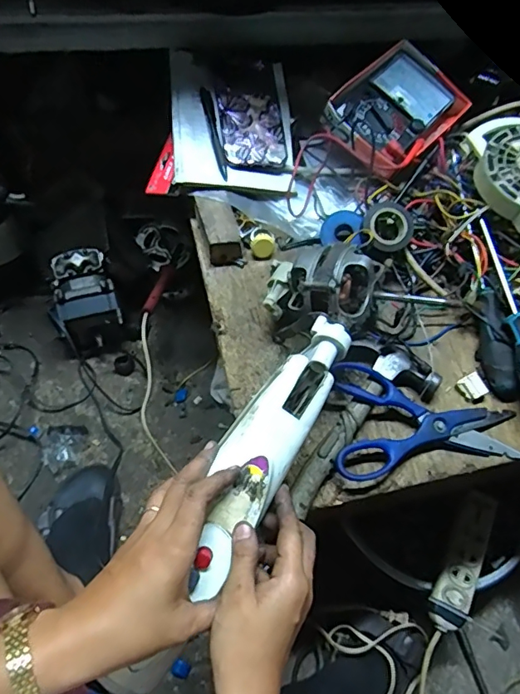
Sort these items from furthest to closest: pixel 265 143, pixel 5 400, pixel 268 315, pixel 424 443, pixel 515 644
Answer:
pixel 5 400
pixel 515 644
pixel 265 143
pixel 268 315
pixel 424 443

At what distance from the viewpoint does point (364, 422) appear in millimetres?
500

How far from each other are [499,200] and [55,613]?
567mm

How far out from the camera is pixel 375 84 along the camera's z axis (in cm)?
62.9

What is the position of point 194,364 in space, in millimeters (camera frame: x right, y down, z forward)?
(-118, 32, 888)

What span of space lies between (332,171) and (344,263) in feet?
0.734

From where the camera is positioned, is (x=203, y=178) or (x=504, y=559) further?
(x=504, y=559)

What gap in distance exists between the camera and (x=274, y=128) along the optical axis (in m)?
0.630

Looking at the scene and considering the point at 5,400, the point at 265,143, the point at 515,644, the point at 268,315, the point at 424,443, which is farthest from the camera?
the point at 5,400

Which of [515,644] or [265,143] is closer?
[265,143]

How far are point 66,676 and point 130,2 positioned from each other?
76.2 cm

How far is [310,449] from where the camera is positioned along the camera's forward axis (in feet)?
1.584

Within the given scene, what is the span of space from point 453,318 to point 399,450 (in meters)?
0.190

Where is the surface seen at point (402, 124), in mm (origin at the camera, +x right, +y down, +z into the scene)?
(180, -282, 621)

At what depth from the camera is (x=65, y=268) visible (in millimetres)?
800

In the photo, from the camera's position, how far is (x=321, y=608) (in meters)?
0.669

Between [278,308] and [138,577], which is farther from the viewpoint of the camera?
[278,308]

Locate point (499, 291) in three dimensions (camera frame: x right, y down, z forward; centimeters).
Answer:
(26.3, -6.1, 53.9)

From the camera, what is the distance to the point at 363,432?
49.8 cm

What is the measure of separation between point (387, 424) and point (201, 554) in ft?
0.759

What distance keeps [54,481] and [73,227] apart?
1.364 feet

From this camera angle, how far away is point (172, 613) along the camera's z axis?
0.333 meters

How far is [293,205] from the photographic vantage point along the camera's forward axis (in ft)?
2.033
